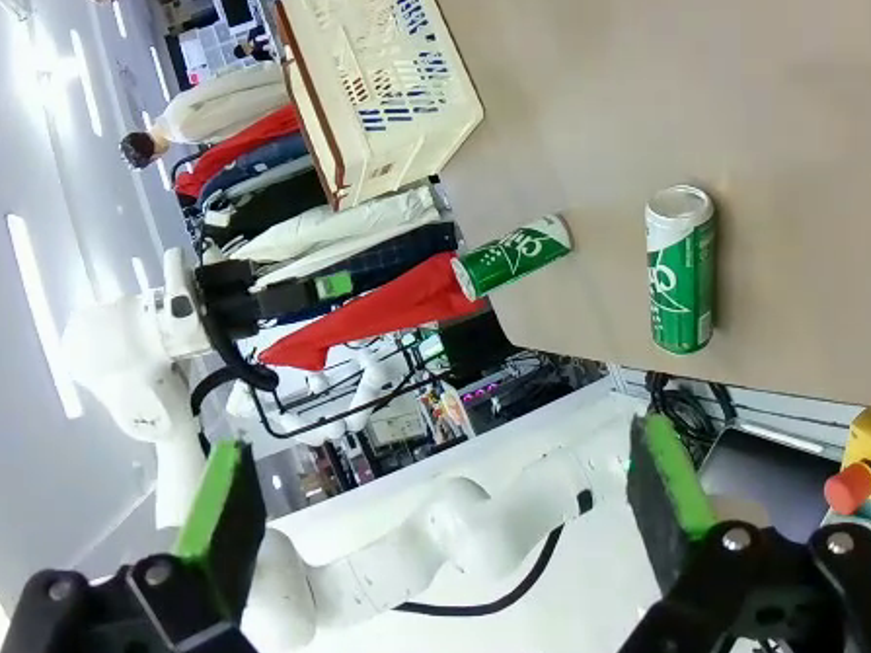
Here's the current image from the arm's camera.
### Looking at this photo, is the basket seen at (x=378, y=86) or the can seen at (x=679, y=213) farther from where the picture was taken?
the basket

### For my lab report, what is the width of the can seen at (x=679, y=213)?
5.0 centimeters

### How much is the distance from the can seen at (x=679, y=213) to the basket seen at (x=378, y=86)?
48.4 centimeters

